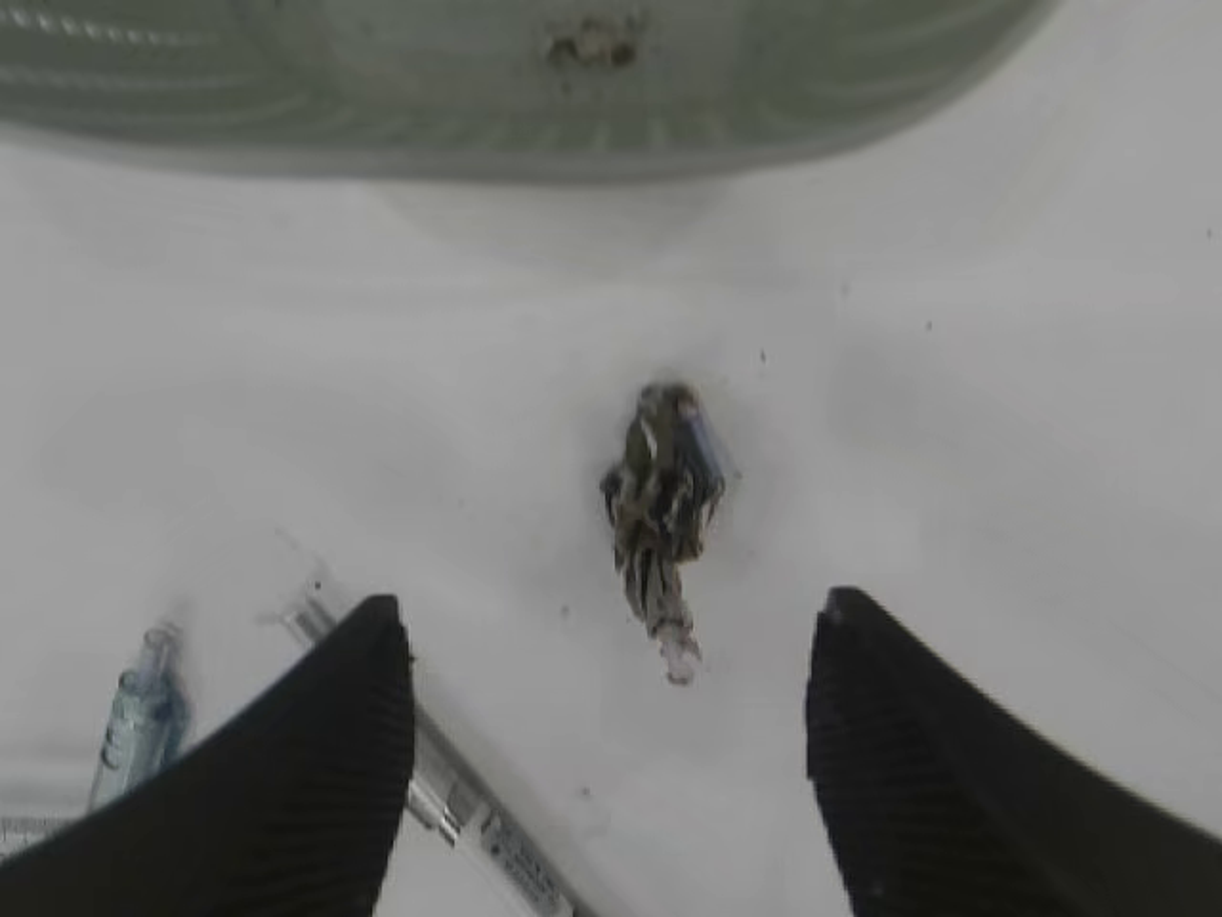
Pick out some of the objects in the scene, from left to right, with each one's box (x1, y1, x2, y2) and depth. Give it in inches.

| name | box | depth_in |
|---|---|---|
| green bowl | [0, 0, 1052, 178] | 7.4 |
| white ruler | [0, 816, 71, 862] | 8.8 |
| clear plastic vial | [88, 627, 187, 810] | 8.4 |
| silver metal pen | [277, 573, 579, 917] | 8.3 |

